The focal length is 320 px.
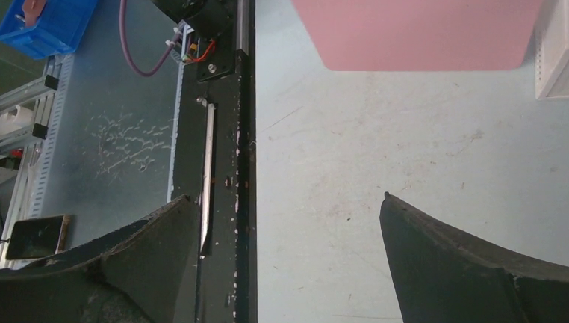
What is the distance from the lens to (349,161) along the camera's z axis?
384mm

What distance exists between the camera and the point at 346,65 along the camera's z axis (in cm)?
41.1

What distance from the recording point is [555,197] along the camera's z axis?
284 mm

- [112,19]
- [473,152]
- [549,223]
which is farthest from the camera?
[112,19]

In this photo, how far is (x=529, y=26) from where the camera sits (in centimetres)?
27.8

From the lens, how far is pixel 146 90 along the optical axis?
1.949ft

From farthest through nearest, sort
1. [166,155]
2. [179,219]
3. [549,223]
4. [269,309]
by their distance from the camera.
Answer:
[166,155]
[269,309]
[549,223]
[179,219]

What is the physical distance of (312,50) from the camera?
1.494ft

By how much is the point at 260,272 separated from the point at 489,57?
0.348 meters

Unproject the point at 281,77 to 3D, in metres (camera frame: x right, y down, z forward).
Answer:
(-0.003, -0.121, 0.466)

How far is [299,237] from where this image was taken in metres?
0.384

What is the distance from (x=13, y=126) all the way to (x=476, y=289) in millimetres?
1000

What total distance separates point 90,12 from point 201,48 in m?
0.426

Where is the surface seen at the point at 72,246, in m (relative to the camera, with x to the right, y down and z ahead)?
(-0.370, 0.148, 0.563)

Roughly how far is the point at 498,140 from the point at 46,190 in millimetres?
771

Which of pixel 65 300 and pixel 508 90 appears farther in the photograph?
pixel 508 90

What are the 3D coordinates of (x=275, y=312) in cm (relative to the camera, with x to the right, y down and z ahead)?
(-1.1, 17.5, 37.1)

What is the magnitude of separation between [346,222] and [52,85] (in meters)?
0.755

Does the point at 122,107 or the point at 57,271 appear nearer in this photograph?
the point at 57,271

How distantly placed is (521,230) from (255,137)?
335 mm

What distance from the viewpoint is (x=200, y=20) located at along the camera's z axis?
0.500m

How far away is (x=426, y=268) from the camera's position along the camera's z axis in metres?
0.098

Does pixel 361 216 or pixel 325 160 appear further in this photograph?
pixel 325 160
